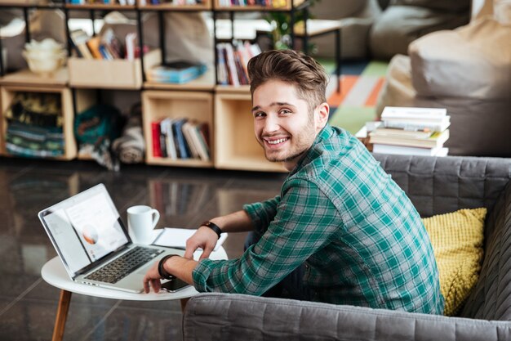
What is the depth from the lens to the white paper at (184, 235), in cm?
244.9
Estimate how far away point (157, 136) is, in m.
4.855
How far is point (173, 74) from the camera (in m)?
4.727
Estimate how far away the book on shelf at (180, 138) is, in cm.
482.0
